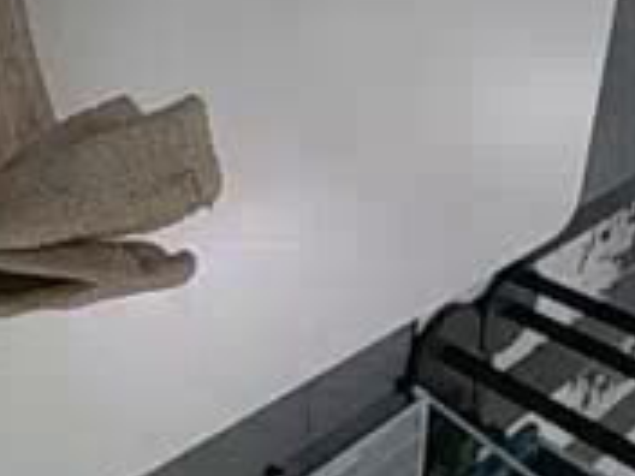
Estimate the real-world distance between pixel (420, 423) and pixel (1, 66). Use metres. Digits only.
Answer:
2.153
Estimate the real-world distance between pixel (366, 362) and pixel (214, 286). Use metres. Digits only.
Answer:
1.751
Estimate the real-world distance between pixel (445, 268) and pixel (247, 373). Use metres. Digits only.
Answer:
0.212
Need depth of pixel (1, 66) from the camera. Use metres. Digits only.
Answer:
0.330
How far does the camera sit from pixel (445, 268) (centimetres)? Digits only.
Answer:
67.2
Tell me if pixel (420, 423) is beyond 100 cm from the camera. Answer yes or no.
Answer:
Yes.
